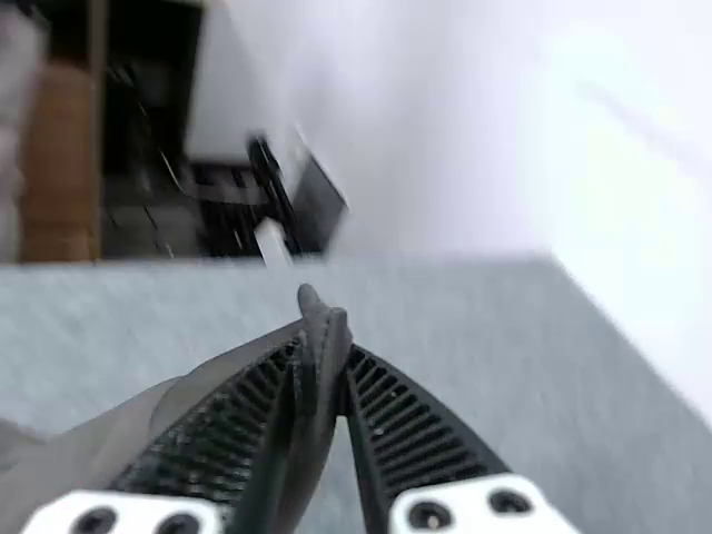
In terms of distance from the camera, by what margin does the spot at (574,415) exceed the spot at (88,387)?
around 4.5 in
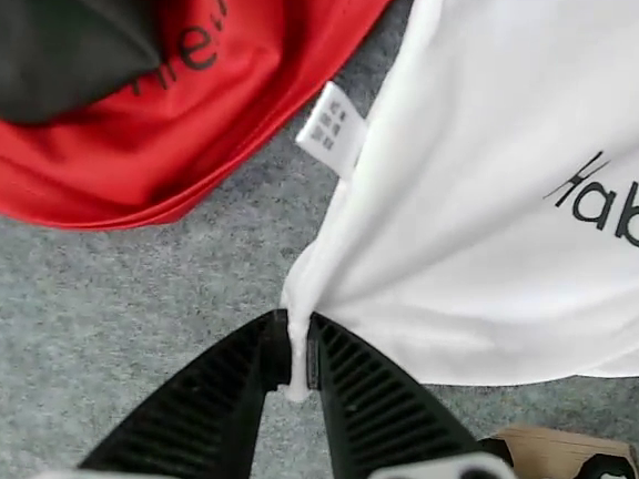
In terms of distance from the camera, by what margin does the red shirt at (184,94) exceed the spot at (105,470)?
around 3.2 in
